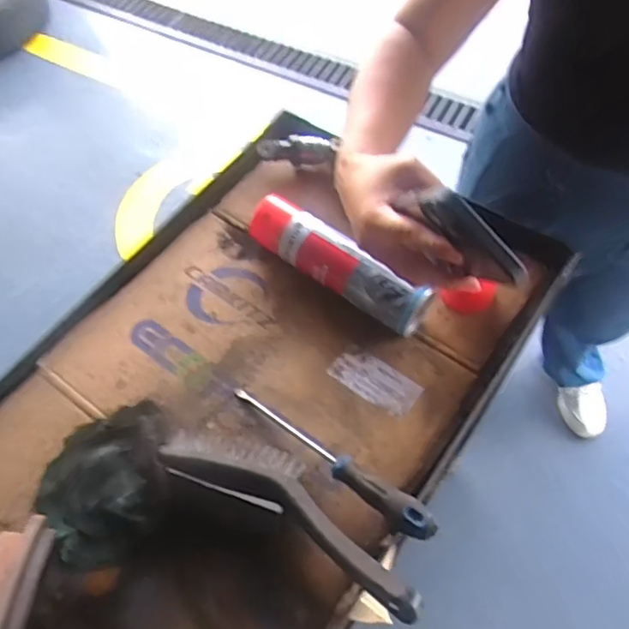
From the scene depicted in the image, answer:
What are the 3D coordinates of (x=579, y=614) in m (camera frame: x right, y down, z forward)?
(0.635, 0.719, 1.356)

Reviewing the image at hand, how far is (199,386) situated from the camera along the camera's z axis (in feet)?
2.143

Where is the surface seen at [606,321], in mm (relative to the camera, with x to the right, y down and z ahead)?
(556, 14, 1080)

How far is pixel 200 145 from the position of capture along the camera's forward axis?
1965mm

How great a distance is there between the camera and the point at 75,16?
2.379 metres

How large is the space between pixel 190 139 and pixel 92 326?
1458mm

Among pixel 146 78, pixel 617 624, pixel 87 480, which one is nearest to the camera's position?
pixel 87 480

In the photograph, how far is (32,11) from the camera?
234.7cm

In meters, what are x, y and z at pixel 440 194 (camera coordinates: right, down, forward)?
(0.078, -0.074, 0.352)

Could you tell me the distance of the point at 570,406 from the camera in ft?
4.616

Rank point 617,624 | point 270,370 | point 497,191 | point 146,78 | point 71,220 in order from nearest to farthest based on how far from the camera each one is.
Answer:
point 270,370
point 497,191
point 617,624
point 71,220
point 146,78

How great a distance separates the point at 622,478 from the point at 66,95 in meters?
2.307

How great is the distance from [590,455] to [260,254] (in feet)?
3.554

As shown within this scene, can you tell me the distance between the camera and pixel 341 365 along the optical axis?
65.8 centimetres

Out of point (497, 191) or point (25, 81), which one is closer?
point (497, 191)

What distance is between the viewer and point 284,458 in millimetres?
580

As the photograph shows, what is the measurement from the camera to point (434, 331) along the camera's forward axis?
669 millimetres

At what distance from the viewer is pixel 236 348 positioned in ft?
2.195

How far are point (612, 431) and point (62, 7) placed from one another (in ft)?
8.496

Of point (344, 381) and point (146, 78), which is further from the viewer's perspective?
point (146, 78)

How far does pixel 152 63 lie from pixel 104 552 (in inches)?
84.52

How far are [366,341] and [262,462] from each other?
0.192m

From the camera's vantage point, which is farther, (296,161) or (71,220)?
(71,220)
